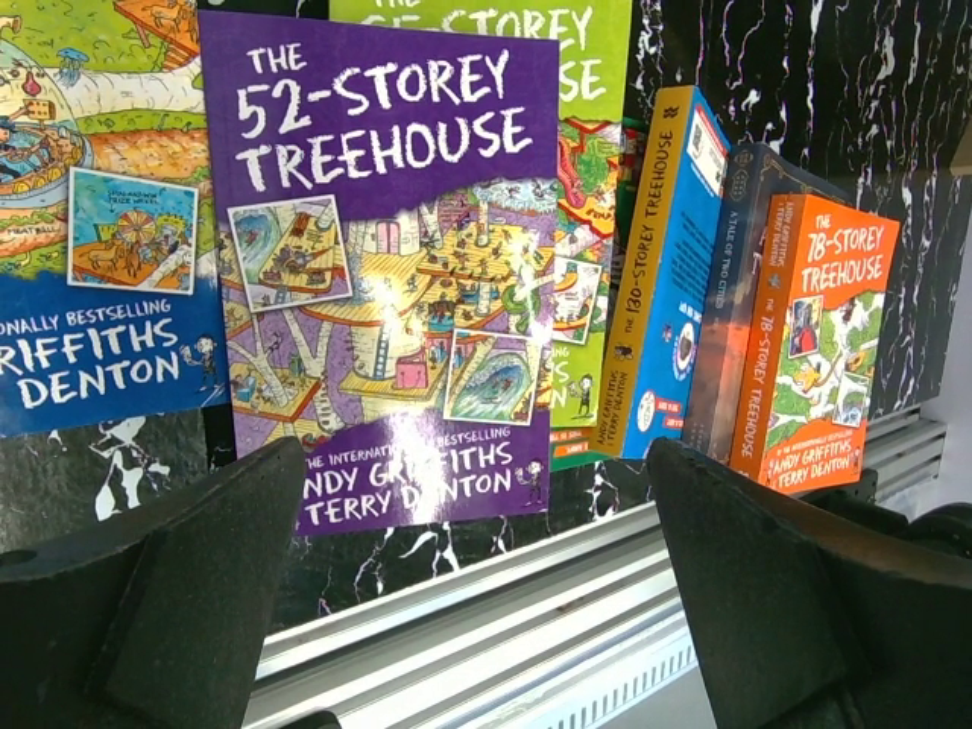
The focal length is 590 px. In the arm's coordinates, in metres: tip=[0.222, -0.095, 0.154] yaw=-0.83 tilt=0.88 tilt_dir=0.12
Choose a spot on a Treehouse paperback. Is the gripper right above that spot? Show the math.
Treehouse paperback: pixel (386, 158)
Going straight down, the gripper lands at: (333, 377)
Offset right in the image: about 0.021 m
Offset up in the image: about 0.084 m
Image right, in the arm's axes = (cos(yaw), sin(yaw)) = (cos(-0.83), sin(-0.83)) = (0.675, -0.738)
Image up, in the arm's axes = (-sin(yaw), cos(yaw)) = (0.738, 0.675)
Move = offset right * image right + offset up * image up = 0.021 * (0.675, -0.738) + 0.084 * (0.738, 0.675) = (0.076, 0.041) m
Goal = tip + move = (0.222, -0.095) + (0.076, 0.041) = (0.298, -0.054) m
Length of the move = sqrt(0.076^2 + 0.041^2) = 0.086 m
Lined up (within 0.02 m)? 0.086 >= 0.02, so no
